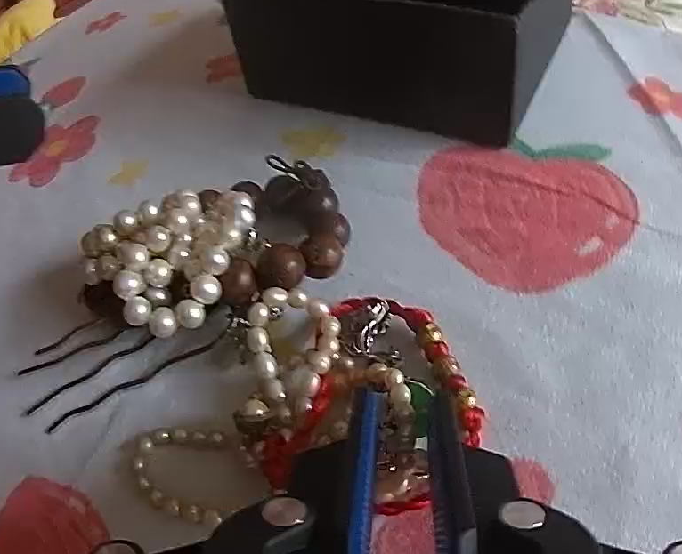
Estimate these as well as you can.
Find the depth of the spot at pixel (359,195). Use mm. Depth: 193 millimetres.
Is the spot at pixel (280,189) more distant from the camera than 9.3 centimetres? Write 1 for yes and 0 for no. 1
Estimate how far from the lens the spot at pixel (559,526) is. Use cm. It's roughly 7 centimetres from the lens.
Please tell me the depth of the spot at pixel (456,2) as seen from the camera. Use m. 0.27 metres, roughly.
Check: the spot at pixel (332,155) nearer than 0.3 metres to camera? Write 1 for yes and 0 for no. 1
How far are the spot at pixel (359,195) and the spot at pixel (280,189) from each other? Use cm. I'd say 3 centimetres.
